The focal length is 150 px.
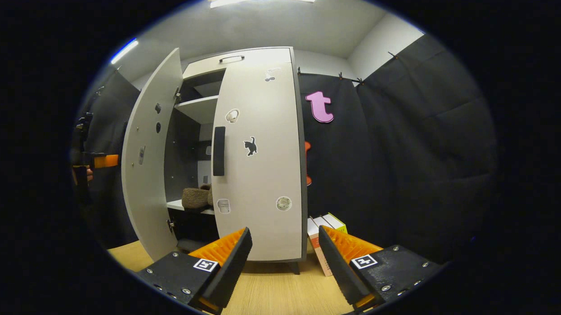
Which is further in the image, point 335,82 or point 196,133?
point 335,82

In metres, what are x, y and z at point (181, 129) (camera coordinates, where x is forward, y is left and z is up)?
(0.543, 0.458, 0.152)

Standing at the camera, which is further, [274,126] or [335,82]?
[335,82]

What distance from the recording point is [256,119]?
40.7 centimetres

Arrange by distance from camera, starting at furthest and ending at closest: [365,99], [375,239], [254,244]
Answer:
1. [365,99]
2. [375,239]
3. [254,244]

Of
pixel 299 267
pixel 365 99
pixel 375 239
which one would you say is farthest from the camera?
pixel 365 99

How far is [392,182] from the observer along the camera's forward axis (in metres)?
0.664

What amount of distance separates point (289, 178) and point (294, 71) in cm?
43.9

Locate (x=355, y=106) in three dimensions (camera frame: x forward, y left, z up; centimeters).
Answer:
(92.0, -56.7, 44.5)

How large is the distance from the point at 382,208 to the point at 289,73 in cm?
98.9

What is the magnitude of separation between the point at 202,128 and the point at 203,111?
0.196m

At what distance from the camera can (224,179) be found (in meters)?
0.380

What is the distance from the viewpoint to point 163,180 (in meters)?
0.407

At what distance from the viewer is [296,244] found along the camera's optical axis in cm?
36.1

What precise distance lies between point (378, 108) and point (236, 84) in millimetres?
917

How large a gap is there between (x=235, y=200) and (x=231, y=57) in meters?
0.668

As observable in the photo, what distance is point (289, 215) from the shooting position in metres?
0.373

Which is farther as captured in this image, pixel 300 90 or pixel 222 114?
pixel 300 90

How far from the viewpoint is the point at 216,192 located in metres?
0.375

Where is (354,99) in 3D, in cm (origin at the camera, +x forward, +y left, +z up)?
(93.4, -57.5, 52.4)

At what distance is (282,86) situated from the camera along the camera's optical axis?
0.431 meters

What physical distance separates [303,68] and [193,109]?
1.625 m

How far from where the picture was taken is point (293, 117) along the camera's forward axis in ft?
1.354
